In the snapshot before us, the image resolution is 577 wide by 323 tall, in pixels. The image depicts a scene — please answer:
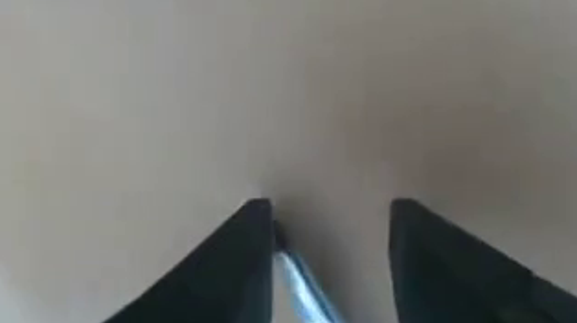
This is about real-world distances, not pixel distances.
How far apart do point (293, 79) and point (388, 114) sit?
0.070 ft

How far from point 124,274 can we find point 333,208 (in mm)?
57

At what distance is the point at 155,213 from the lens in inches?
5.54

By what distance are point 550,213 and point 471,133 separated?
2.1 centimetres

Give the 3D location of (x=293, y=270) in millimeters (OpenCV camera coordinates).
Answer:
(1, 24, 130)

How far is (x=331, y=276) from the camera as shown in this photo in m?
0.13

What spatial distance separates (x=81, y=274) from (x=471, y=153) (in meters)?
0.10

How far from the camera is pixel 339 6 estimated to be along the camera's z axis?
11.9 cm

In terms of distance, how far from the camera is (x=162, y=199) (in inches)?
5.49

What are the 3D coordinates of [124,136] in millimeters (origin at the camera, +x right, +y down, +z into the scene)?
(-39, -6, 140)

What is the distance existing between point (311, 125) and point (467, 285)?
5.9cm

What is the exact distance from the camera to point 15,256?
6.15 inches

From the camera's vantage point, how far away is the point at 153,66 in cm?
13.5

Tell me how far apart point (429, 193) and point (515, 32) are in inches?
1.37

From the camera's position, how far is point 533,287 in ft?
0.24

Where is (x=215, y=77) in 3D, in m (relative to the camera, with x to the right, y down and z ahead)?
(-0.016, -0.019, 0.130)

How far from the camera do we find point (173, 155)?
13.7 centimetres

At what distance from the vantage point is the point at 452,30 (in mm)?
113
